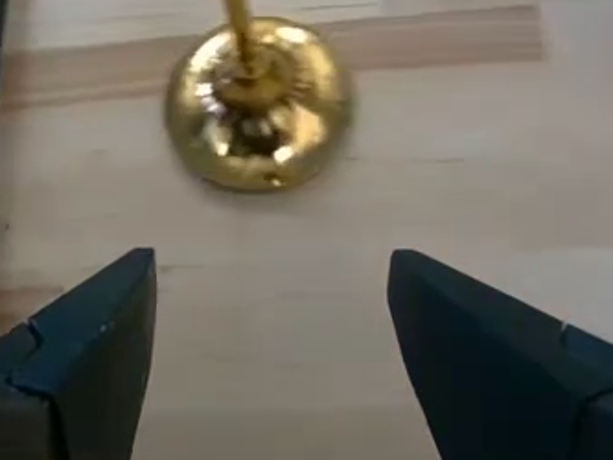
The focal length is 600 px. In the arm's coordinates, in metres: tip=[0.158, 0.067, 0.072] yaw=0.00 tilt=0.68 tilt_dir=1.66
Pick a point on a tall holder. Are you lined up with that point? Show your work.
Tall holder: pixel (258, 91)
Going straight down, the gripper lands at: (274, 316)
Gap right in the picture ≈ -0.003 m
Gap up in the picture ≈ 0.072 m
Picture right, in the arm's axes = (cos(yaw), sin(yaw)) = (cos(0.00), sin(0.00)) = (1.000, 0.000)
Picture up, in the arm's axes = (-sin(yaw), cos(yaw)) = (0.000, 1.000)
Move = gap right · picture right + gap up · picture up = -0.003 · (1.000, 0.000) + 0.072 · (0.000, 1.000) = (-0.003, 0.072) m
Goal = tip + move = (0.158, 0.067) + (-0.003, 0.072) = (0.155, 0.139) m
Length of the move = √((-0.003)² + 0.072²) = 0.072 m
Lined up (within 0.02 m)? 0.072 ≥ 0.02, so no
